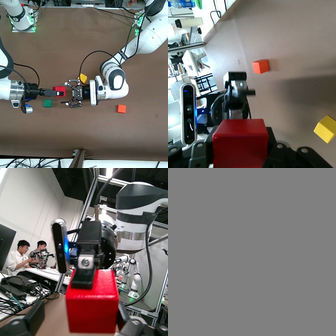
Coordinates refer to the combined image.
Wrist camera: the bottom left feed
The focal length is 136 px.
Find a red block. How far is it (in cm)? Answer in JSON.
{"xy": [92, 302], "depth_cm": 12.4}
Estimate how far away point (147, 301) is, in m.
2.133
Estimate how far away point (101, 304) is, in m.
0.126
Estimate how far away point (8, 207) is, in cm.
287.0
